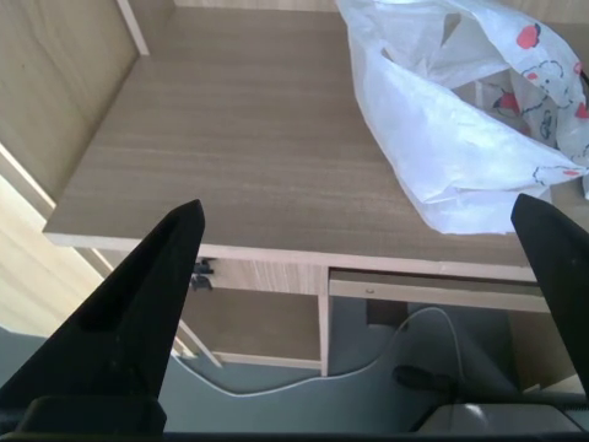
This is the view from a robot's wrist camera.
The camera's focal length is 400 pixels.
What depth does the camera see the spot at <264, 322> at (centimeters)?

100.5 centimeters

From the camera, how far is the spot at <44, 39> (centimeters)?

48.0 centimeters

Which one is less deep in the scene, the spot at <185, 91> or the spot at <39, 324>?

The spot at <185, 91>

How far from the camera would you say the spot at <307, 325> is (centimeters)?

99.7 centimeters

How far does the camera sit from the spot at <288, 341> (centimeters)?

97.6 centimeters

how far away is the spot at <185, 91> from the spot at <357, 318>
Answer in centimeters.

76.9 centimeters

What depth would a depth sensor at the camera report for the spot at <357, 318> (centimeters)?

111.6 centimeters

Compute the norm of the vector from the spot at <44, 39> to the spot at <307, 325>. Answer in centimeters.

76.3 centimeters

